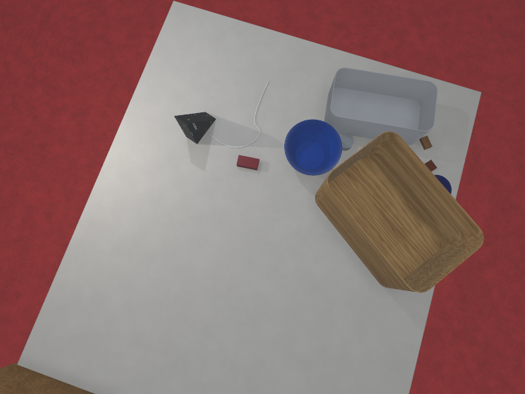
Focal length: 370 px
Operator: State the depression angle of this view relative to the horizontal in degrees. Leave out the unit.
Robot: 79
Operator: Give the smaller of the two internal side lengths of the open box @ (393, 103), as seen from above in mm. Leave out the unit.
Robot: 152
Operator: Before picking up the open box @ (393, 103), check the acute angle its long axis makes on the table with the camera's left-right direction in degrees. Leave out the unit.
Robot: 10
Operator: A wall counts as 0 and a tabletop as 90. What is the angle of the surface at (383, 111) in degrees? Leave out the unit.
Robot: 90
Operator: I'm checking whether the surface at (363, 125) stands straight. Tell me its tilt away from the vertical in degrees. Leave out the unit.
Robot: 0
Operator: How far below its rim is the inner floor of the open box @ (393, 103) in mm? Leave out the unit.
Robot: 116
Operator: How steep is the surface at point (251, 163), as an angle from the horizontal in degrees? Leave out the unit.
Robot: 1
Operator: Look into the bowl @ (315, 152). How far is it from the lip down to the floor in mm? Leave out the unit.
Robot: 82
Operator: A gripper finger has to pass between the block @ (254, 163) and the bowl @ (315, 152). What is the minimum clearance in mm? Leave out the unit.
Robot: 87
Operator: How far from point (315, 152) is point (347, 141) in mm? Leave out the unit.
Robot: 104
